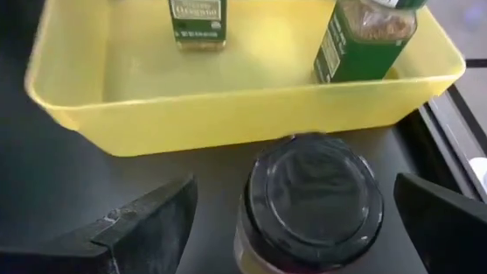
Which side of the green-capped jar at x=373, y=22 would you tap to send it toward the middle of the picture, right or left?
right
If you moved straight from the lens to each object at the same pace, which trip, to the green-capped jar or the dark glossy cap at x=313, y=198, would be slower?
the green-capped jar
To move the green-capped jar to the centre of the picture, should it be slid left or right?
left
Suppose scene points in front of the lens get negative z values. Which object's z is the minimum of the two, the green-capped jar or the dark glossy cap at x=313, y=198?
the green-capped jar
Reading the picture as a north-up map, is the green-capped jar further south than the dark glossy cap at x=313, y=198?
no
